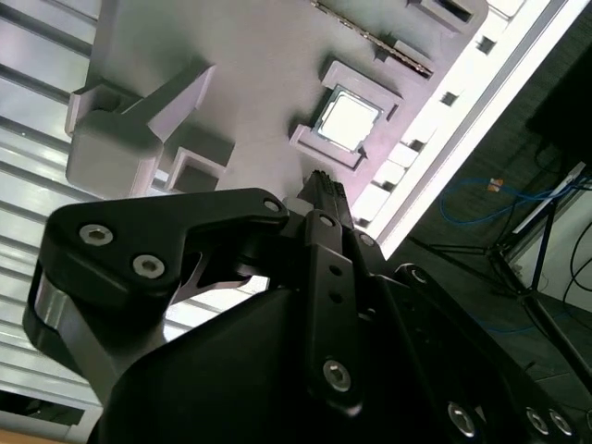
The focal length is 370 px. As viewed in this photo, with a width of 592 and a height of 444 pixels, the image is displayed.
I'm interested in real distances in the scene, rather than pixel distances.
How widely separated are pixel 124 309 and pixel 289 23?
21.8 centimetres

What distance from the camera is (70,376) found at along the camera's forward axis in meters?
0.444

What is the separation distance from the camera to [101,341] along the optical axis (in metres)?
0.067

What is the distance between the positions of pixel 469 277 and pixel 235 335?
1.595 meters

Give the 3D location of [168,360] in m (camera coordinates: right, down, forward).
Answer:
(-0.021, 0.023, 0.061)

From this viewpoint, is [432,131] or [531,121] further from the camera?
[531,121]

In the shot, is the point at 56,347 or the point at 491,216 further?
the point at 491,216

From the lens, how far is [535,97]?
109.0 cm

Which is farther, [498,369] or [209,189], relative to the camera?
[209,189]

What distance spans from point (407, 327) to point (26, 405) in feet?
3.572

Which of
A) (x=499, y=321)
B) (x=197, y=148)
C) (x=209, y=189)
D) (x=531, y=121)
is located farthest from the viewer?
(x=499, y=321)

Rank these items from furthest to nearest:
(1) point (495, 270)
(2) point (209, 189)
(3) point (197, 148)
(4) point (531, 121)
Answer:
1. (1) point (495, 270)
2. (4) point (531, 121)
3. (2) point (209, 189)
4. (3) point (197, 148)

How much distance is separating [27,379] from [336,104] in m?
0.493

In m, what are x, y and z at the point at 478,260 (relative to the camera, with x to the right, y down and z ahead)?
(0.685, 0.151, 1.358)

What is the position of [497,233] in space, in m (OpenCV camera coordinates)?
(0.755, 0.051, 1.358)

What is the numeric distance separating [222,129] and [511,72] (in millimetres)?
209

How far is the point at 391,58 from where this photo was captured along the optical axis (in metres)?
0.221

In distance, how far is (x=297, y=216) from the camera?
0.422ft

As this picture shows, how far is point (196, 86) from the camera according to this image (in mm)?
223

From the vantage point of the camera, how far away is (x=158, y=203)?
92 millimetres

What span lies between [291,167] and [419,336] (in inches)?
8.54

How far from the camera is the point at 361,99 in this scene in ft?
0.806

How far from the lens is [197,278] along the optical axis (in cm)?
10.3
